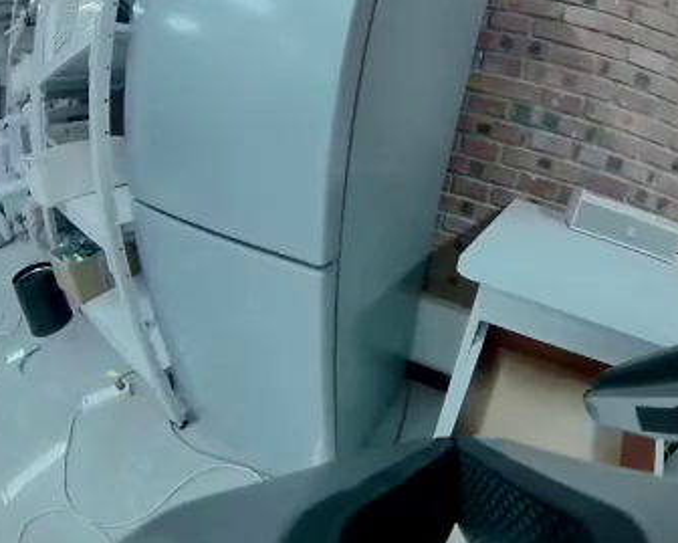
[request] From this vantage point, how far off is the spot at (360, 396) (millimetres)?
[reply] 660 millimeters.
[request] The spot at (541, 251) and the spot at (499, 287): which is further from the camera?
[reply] The spot at (541, 251).
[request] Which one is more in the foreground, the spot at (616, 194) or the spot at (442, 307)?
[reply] The spot at (616, 194).
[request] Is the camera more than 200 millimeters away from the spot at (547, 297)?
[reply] Yes.
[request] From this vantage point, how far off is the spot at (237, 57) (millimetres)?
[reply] 341 millimeters.
